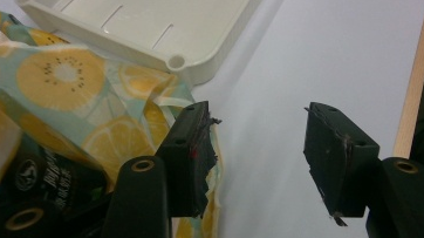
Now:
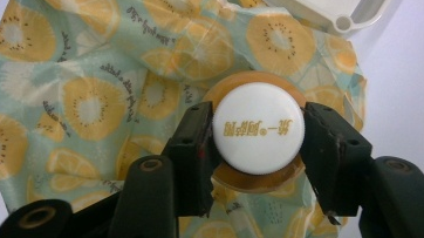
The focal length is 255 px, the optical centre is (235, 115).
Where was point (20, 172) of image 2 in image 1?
out of view
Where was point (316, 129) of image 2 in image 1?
on the gripper
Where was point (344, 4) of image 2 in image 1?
[199, 52]
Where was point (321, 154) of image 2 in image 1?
on the gripper
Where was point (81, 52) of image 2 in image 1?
out of view
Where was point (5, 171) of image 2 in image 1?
out of view
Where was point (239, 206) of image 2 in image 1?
out of view
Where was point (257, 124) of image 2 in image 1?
out of view
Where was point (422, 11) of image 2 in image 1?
[278, 52]
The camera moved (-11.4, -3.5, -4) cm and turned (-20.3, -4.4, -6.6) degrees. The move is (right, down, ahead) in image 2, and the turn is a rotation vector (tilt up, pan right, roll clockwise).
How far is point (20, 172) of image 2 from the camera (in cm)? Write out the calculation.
In image 1: out of view, so can't triangulate
Depth by eye ≈ 17.5 cm
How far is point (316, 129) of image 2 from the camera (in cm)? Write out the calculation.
In image 1: it moves with the camera, so can't triangulate
Depth by eye ≈ 9.1 cm
